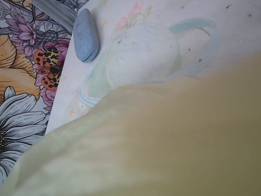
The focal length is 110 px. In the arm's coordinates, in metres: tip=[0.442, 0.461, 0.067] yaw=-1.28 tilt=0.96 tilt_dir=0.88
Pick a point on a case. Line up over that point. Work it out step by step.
Case: at (86, 35)
Spot straight below the gripper: (154, 158)
Error right in the image ≈ -0.128 m
Error up in the image ≈ 0.224 m
Image right, in the arm's axes = (cos(yaw), sin(yaw)) = (cos(-1.28), sin(-1.28)) = (0.287, -0.958)
Image up, in the arm's axes = (-sin(yaw), cos(yaw)) = (0.958, 0.287)
Move = error right × image right + error up × image up = -0.128 × (0.287, -0.958) + 0.224 × (0.958, 0.287) = (0.178, 0.187) m
Goal = tip + move = (0.442, 0.461) + (0.178, 0.187) = (0.620, 0.648) m
Length of the move = √(0.178² + 0.187²) = 0.258 m
Lined up before the move (within 0.02 m)? 0.258 ≥ 0.02, so no
